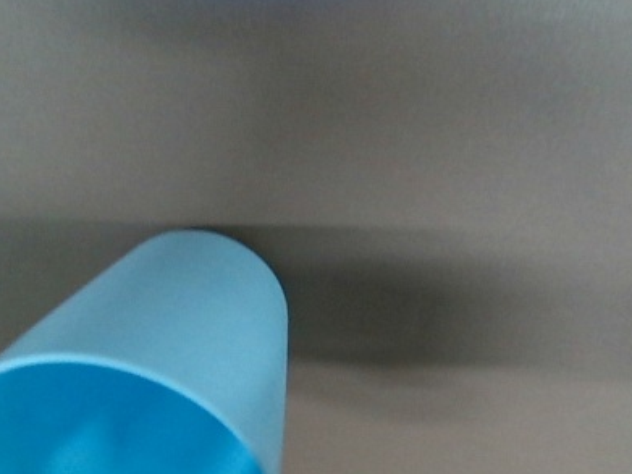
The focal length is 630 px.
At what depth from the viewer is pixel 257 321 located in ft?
0.550

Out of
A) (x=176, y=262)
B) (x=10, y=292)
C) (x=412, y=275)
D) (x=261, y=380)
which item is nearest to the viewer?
(x=261, y=380)

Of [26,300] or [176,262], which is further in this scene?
[26,300]

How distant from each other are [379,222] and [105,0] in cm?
9.8

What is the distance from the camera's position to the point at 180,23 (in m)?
0.175

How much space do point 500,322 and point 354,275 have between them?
0.051 meters

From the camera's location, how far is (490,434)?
222 mm

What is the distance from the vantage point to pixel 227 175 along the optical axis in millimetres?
192

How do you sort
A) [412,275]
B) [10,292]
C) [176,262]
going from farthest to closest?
1. [10,292]
2. [412,275]
3. [176,262]

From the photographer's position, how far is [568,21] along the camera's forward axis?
16.2 cm

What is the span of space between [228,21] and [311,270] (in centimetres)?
7.8

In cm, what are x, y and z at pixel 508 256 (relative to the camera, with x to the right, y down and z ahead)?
(6.0, 0.6, 19.2)

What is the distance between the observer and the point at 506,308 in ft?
0.654

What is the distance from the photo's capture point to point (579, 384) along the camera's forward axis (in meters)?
0.209

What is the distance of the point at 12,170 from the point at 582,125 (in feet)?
0.561

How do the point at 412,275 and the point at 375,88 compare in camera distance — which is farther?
the point at 412,275

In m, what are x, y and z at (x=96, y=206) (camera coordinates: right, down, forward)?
(-0.069, -0.009, 0.201)

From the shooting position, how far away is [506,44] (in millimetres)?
166

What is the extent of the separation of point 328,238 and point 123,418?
86 millimetres

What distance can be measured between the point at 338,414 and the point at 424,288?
61 millimetres

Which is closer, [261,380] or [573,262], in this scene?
[261,380]

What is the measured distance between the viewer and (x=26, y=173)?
19.9 cm

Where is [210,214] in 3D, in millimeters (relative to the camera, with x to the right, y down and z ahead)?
(-33, -7, 198)
